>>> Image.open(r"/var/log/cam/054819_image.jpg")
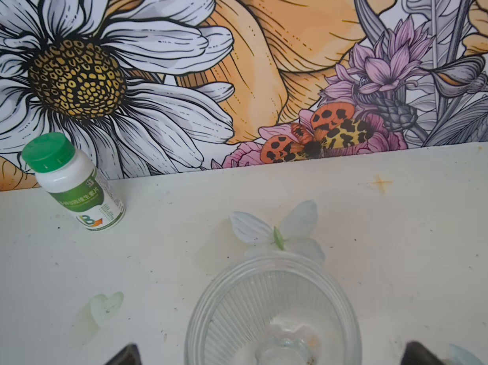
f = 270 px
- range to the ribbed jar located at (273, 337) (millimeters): 237
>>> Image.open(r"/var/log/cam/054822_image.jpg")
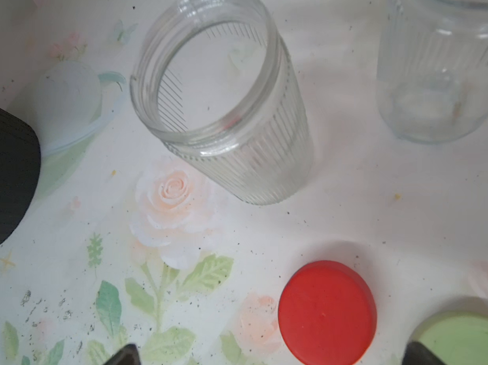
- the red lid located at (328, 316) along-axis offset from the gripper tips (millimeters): 70
